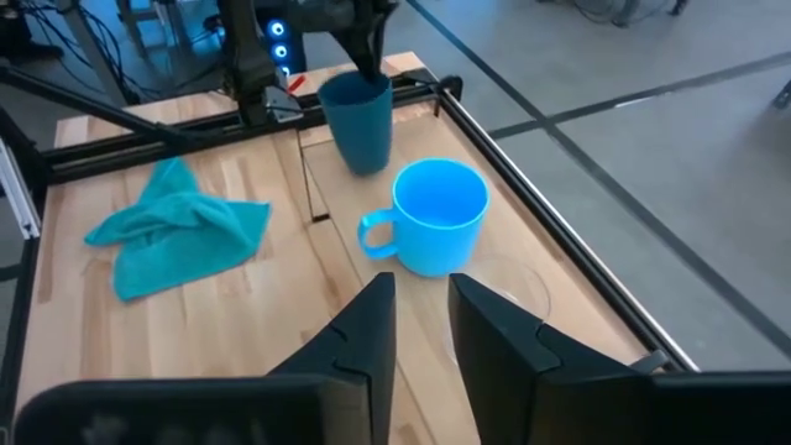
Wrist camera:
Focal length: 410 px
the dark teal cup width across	7.0 centimeters.
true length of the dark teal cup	11.5 centimeters.
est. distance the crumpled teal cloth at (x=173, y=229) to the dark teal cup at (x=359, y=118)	37.1 centimeters.
